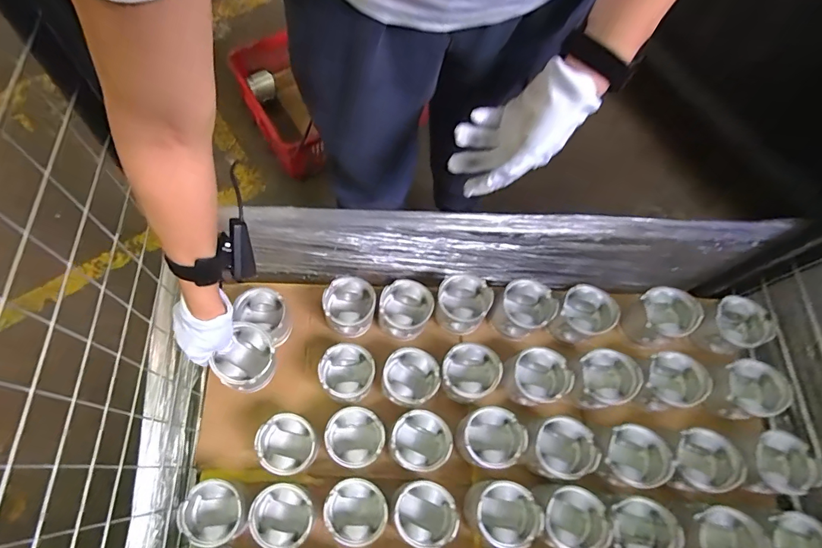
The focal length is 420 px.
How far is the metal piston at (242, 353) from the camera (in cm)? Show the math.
Endpoints: (261, 329), (226, 386)
Actual size ≈ 9.8 cm
Apparent size = sqrt((261 - 226)^2 + (386 - 329)^2) = 67 px
Distance = focal length * actual size / apparent size = 420 * 9.8 / 67 = 61.4 cm
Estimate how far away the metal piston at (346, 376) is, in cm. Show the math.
Endpoints: (346, 343), (346, 402)
Actual size ≈ 10.3 cm
Apparent size = 402 - 343 = 59 px
Distance = focal length * actual size / apparent size = 420 * 10.3 / 59 = 73.3 cm
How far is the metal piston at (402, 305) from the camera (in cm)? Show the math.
Endpoints: (405, 279), (405, 340)
Actual size ≈ 11.0 cm
Apparent size = 340 - 279 = 61 px
Distance = focal length * actual size / apparent size = 420 * 11.0 / 61 = 75.7 cm
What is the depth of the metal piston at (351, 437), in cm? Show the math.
Endpoints: (354, 406), (354, 469)
Actual size ≈ 10.4 cm
Apparent size = 469 - 406 = 63 px
Distance = focal length * actual size / apparent size = 420 * 10.4 / 63 = 69.3 cm
